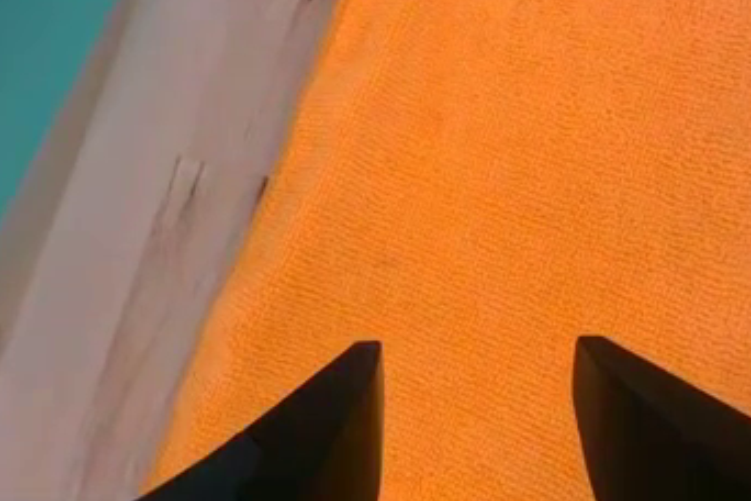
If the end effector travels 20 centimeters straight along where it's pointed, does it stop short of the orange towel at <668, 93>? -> no
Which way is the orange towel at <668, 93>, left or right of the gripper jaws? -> right
